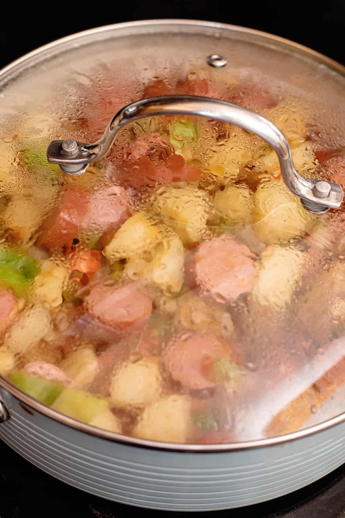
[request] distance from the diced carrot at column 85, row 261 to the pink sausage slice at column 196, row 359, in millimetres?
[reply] 79mm.
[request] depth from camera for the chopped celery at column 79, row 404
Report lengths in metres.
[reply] 0.365m.
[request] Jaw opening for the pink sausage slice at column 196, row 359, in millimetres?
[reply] 35mm.
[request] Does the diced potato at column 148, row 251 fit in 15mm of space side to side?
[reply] No.
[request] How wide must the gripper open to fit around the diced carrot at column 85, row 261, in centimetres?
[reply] 1.7cm.
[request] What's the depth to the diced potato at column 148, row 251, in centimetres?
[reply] 39.9cm.
